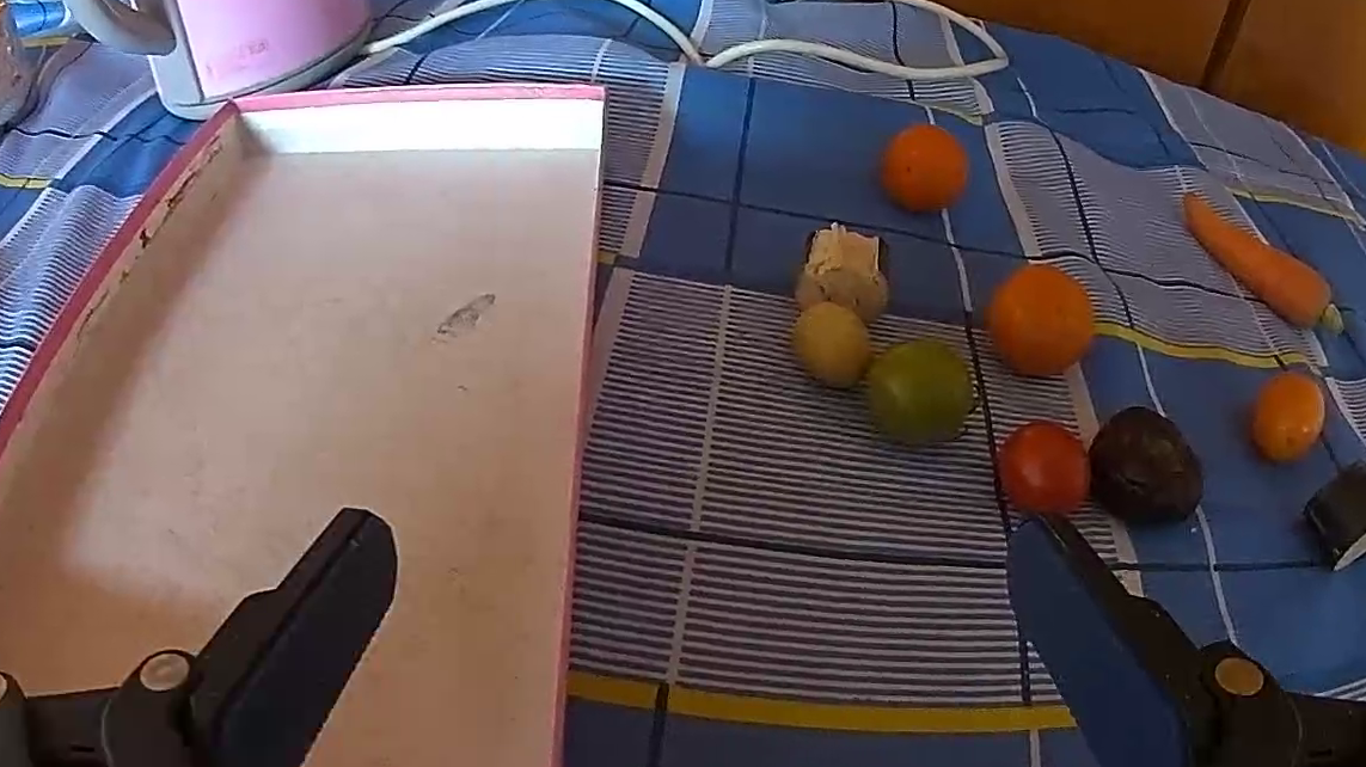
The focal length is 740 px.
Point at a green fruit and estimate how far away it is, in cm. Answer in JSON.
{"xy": [916, 385], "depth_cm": 21.0}
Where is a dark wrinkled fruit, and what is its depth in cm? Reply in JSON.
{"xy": [1147, 477], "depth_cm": 19.4}
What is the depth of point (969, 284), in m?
0.285
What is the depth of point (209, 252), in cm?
25.1
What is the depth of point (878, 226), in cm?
30.7
